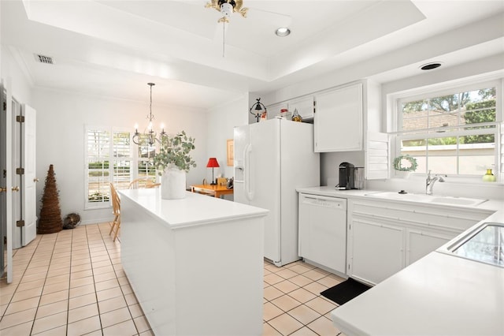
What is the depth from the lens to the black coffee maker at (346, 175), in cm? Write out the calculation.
Edges: (347, 162), (344, 189)
Actual span across the line of sight ~ 34.3 cm
Apparent span = sqrt((347 - 344)**2 + (189 - 162)**2) = 27 px
Focal length ~ 260 px
Depth = focal length * actual span / apparent span = 260 * 34.3 / 27 = 330.3 cm
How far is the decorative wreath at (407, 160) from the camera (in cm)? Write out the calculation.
Edges: (393, 163), (417, 163)
Actual span across the line of sight ~ 28.5 cm
Apparent span = 417 - 393 = 24 px
Depth = focal length * actual span / apparent span = 260 * 28.5 / 24 = 308.8 cm
